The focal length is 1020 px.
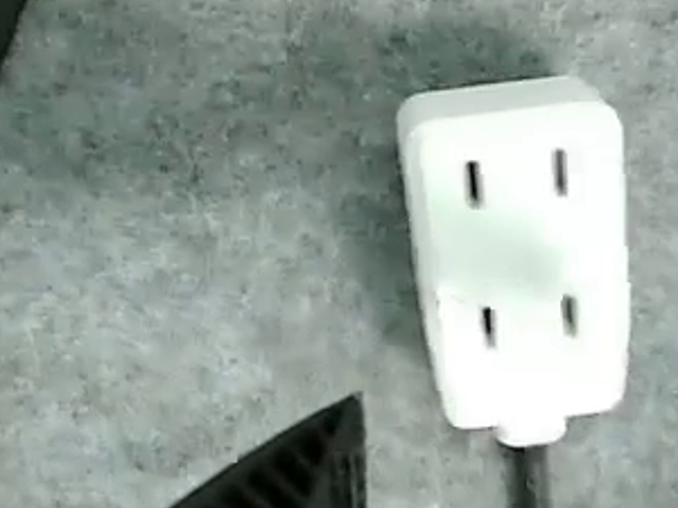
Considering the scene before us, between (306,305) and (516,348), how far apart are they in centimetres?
3.7

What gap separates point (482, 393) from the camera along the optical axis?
0.150 metres

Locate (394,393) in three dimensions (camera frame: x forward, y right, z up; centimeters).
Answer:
(16.9, 0.9, -2.3)

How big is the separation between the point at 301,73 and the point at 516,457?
72 mm

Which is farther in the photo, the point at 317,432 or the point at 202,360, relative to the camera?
the point at 202,360

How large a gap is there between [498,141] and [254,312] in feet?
0.170

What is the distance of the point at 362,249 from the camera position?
0.165 m

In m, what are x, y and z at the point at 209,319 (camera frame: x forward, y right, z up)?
(0.169, -0.021, -0.011)

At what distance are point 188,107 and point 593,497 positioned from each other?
93 millimetres

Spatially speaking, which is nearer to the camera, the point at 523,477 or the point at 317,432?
the point at 317,432

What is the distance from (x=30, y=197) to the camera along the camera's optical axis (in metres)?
0.166

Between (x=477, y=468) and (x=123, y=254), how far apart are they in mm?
69

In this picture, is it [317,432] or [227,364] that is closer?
[317,432]

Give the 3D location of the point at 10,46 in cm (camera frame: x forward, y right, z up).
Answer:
(16.2, -5.0, 3.2)

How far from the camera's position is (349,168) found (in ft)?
0.532

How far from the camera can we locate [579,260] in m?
0.143

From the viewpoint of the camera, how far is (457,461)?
0.171m

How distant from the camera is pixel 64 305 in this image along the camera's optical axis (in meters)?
0.170

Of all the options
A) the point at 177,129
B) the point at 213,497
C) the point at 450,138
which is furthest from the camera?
the point at 177,129

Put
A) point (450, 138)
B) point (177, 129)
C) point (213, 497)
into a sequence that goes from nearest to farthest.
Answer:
1. point (213, 497)
2. point (450, 138)
3. point (177, 129)

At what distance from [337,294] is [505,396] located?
3.3 cm

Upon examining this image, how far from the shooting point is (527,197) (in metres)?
0.142

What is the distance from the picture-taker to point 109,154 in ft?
0.539
